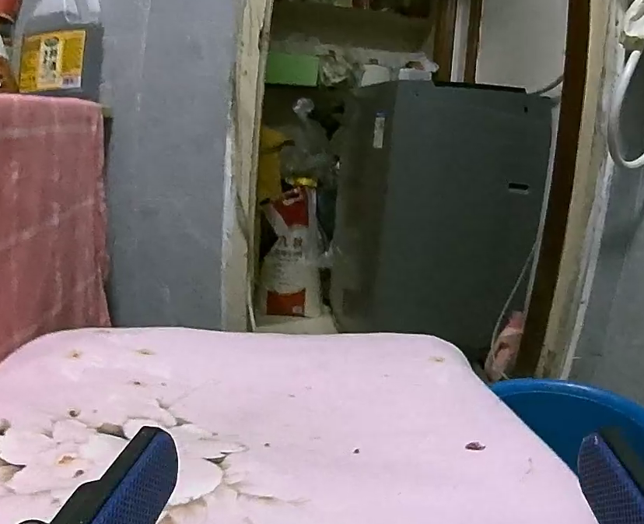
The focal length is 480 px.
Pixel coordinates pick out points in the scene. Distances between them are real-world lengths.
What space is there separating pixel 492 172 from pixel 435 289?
0.36 metres

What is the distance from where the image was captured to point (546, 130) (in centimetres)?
125.1

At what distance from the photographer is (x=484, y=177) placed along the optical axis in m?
1.24

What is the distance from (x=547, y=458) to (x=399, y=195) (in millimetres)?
978

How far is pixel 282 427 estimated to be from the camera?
0.33 metres

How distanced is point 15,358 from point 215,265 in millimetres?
479

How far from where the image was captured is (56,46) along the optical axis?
2.000 ft

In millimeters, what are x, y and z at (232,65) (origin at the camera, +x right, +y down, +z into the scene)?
(-154, -329, 747)

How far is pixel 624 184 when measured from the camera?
87.8 cm

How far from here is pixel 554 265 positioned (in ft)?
3.27

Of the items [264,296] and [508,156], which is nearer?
[508,156]

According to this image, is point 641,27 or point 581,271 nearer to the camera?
point 641,27

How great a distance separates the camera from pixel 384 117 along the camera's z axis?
1214mm

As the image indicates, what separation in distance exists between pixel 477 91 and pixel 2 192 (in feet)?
3.73

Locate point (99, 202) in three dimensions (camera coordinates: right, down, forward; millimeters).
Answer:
(-350, -96, 691)

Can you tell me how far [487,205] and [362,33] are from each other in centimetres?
114.9

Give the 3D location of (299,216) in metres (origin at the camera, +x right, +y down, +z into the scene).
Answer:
(-0.083, -0.169, 1.759)

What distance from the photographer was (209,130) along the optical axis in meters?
0.77

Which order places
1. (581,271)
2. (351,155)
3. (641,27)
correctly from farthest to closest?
(351,155) → (581,271) → (641,27)

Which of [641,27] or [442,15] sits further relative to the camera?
[442,15]

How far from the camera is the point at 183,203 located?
0.80 metres

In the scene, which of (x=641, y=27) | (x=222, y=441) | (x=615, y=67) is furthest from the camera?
(x=615, y=67)

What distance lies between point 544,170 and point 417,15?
3.641 ft
